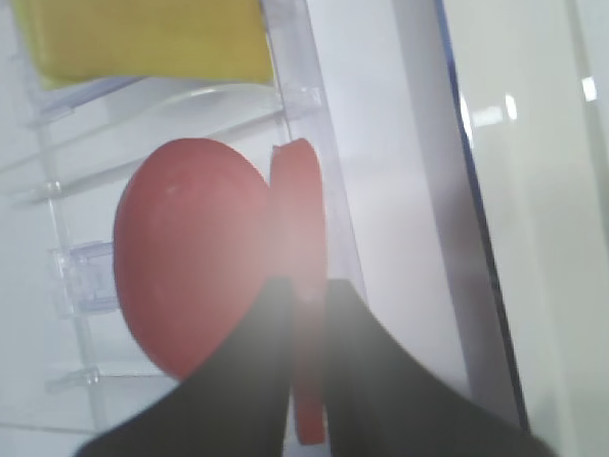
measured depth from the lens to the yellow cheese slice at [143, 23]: 15.6cm
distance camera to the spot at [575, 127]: 14.8cm
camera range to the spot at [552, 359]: 16.1cm
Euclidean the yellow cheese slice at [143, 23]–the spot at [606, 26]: 13.7cm
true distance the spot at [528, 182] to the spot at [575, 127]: 2.1cm
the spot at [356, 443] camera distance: 6.7cm
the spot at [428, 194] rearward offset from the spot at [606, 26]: 3.7cm
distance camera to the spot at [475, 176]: 16.6cm
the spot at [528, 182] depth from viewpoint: 15.7cm
